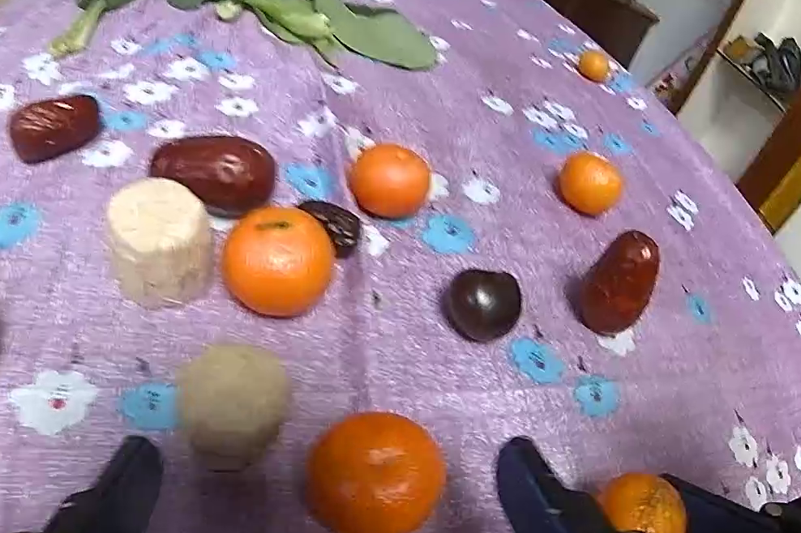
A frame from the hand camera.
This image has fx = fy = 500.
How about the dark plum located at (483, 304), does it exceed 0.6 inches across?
Yep.

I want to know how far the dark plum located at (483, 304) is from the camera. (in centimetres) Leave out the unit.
16.5

